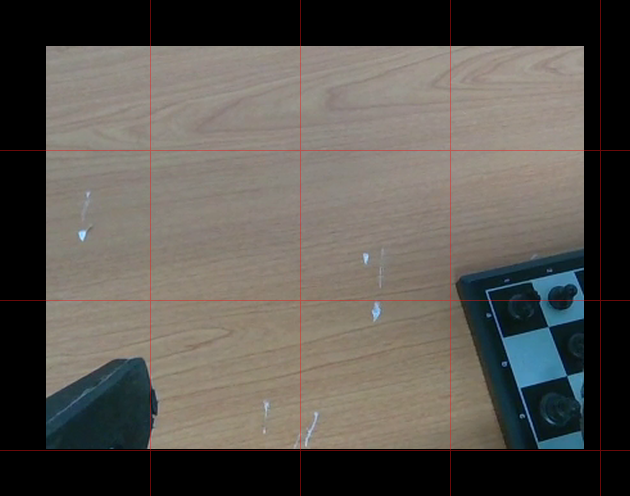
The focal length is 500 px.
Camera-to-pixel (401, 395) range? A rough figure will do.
326mm
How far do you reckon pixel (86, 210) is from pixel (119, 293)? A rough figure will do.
73mm
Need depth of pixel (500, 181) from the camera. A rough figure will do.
374mm
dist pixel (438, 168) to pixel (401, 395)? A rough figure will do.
170mm
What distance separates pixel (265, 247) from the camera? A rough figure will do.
367mm
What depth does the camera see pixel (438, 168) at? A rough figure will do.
381mm
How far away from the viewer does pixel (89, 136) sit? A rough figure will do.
410mm
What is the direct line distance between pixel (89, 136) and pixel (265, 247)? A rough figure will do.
175mm
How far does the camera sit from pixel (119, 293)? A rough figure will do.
362mm
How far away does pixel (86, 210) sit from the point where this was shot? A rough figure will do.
387mm
